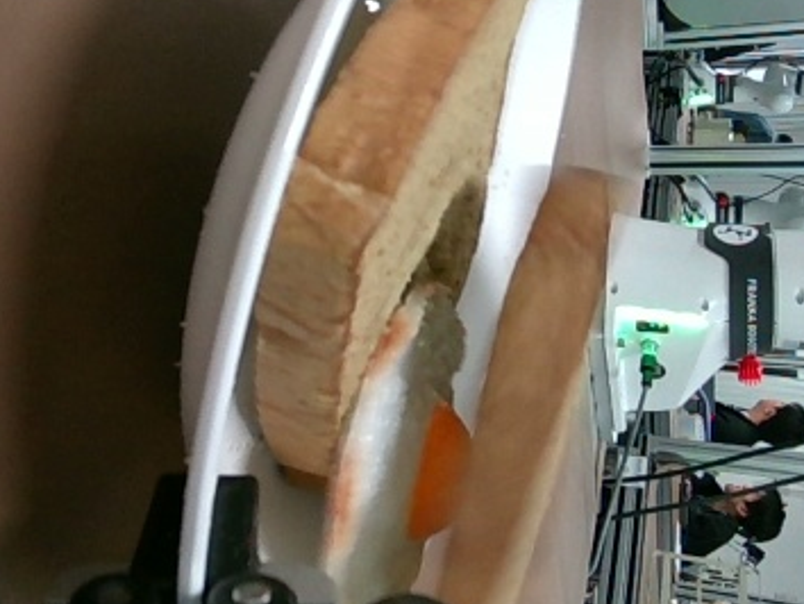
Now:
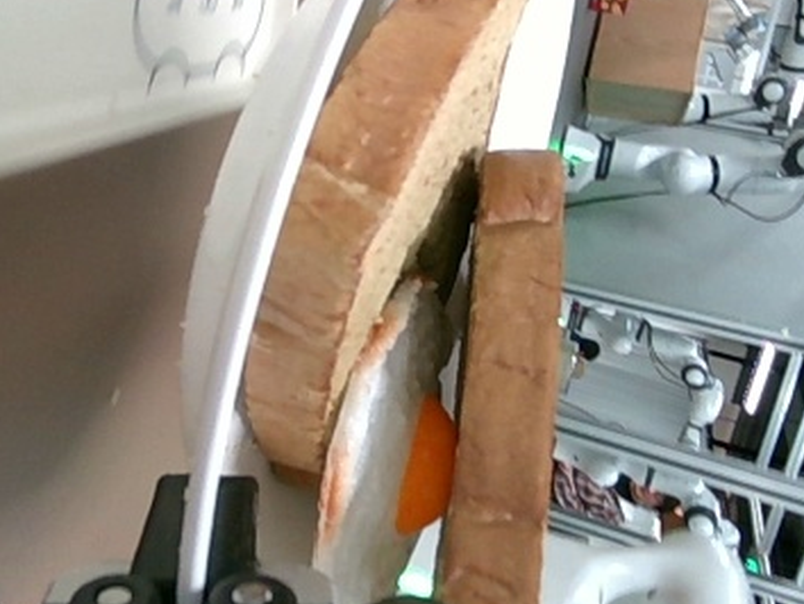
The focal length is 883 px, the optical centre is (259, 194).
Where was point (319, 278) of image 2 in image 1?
moved
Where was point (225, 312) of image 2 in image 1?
moved
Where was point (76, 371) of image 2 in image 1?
out of view
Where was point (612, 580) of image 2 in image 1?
out of view
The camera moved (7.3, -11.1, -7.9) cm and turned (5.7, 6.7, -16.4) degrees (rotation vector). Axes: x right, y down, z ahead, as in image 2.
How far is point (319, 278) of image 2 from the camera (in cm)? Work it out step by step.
In image 1: it moved, so can't triangulate
Depth by eye ≈ 13.1 cm
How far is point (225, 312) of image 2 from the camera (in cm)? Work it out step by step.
In image 1: it moved, so can't triangulate
Depth by eye ≈ 11.3 cm
